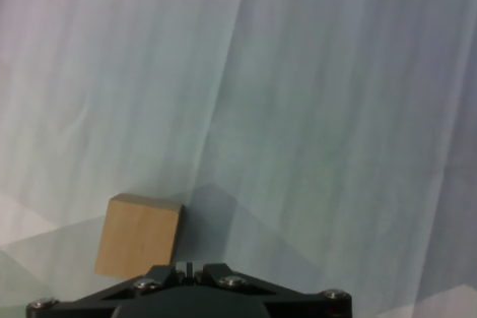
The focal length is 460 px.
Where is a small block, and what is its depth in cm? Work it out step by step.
Pixel: (141, 219)
Endpoints: (103, 231), (172, 246)
Span in pixels = sqrt((172 - 103)^2 + (246 - 231)^2) = 71 px
True span: about 5.7 cm
Distance = focal length * true span / span in pixels = 460 * 5.7 / 71 = 36.9 cm
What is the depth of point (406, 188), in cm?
43.5
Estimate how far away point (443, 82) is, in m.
0.437
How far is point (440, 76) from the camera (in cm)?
43.7
